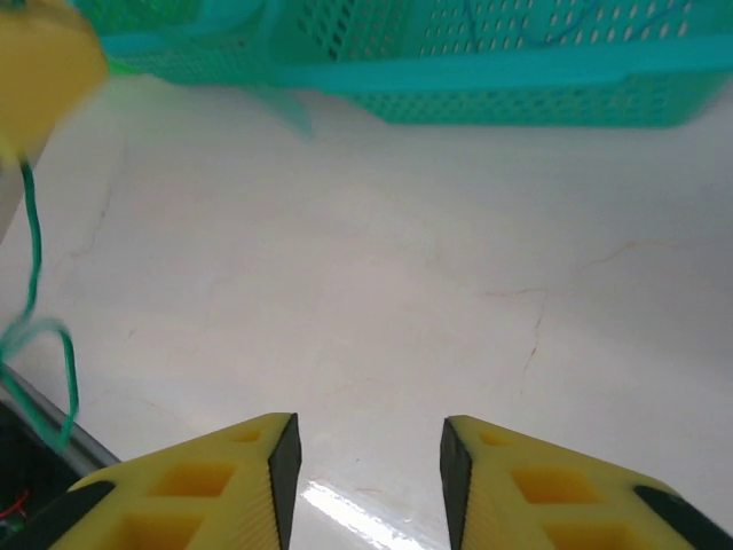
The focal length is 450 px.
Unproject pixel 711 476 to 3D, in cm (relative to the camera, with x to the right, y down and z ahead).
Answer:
(15.4, 8.9, 19.7)

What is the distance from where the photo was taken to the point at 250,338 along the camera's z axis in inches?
13.46

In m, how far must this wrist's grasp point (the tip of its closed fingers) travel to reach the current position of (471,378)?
0.176

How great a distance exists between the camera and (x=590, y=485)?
2.56 inches

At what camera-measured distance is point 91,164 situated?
525mm

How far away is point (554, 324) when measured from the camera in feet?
0.800

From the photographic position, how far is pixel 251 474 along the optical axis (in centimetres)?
6.7

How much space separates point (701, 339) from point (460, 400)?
12.1 centimetres

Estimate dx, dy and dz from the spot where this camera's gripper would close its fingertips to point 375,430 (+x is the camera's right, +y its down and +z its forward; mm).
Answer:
(5, 62, 182)

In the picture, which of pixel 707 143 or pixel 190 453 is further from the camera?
pixel 707 143

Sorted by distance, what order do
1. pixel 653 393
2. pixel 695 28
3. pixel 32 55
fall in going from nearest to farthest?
pixel 32 55 < pixel 653 393 < pixel 695 28

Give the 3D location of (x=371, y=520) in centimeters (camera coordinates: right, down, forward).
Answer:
(0.4, 14.4, 26.3)

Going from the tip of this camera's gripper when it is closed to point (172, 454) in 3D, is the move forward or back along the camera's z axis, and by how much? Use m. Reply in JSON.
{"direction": "back", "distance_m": 0.021}

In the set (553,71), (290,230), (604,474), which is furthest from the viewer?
(290,230)

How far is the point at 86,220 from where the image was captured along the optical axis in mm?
497

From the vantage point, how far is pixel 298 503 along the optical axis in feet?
0.943

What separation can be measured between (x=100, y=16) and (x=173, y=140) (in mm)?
122

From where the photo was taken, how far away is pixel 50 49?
11.4 centimetres

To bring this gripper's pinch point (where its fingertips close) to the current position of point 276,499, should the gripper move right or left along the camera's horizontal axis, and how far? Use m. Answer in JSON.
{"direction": "left", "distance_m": 0.017}

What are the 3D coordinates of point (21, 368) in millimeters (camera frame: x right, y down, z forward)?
(-373, 102, 485)

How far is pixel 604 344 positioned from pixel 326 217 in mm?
202

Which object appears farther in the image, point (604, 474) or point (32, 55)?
point (32, 55)

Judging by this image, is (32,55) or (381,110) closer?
(32,55)

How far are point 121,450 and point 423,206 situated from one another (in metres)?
0.321

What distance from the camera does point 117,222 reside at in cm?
46.8

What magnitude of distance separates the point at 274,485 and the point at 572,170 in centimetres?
24.9

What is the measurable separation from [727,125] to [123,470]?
0.295 metres
